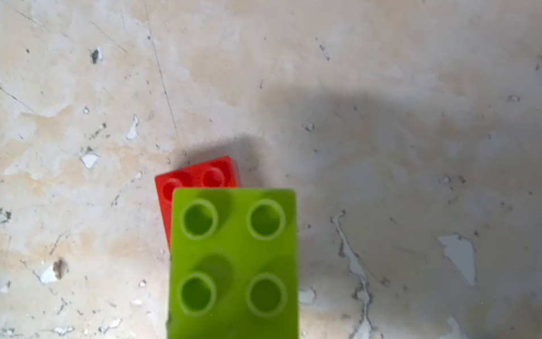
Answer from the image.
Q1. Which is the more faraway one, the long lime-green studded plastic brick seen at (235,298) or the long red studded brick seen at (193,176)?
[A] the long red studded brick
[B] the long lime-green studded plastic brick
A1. A

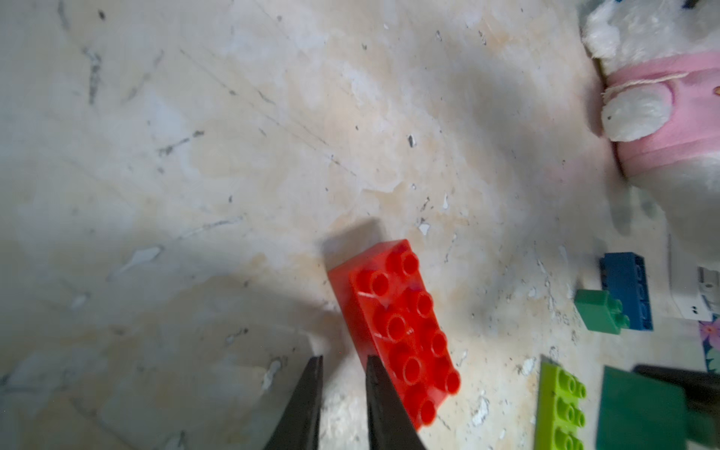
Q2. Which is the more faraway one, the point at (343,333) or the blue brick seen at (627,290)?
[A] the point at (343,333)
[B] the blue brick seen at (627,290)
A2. B

